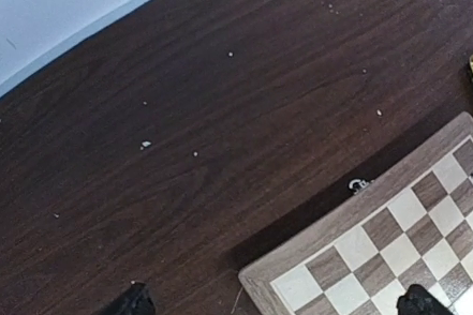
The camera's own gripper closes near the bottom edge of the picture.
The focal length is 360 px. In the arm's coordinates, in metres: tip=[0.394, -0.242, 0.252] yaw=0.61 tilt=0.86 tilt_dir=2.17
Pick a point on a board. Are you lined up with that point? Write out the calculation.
Board: at (446, 224)
Where the gripper would land if it went straight down: (272, 288)
Gap right in the image ≈ 0.165 m
Gap up in the image ≈ 0.052 m
Image right, in the arm's axes = (cos(yaw), sin(yaw)) = (cos(0.61), sin(0.61)) = (0.820, 0.573)
Image up, in the arm's axes = (-sin(yaw), cos(yaw)) = (-0.573, 0.820)
Move = gap right × image right + gap up × image up = 0.165 × (0.820, 0.573) + 0.052 × (-0.573, 0.820) = (0.106, 0.137) m
Goal = tip + move = (0.394, -0.242) + (0.106, 0.137) = (0.500, -0.105) m
Length of the move = √(0.106² + 0.137²) = 0.173 m
Lined up (within 0.02 m)? 0.173 ≥ 0.02, so no
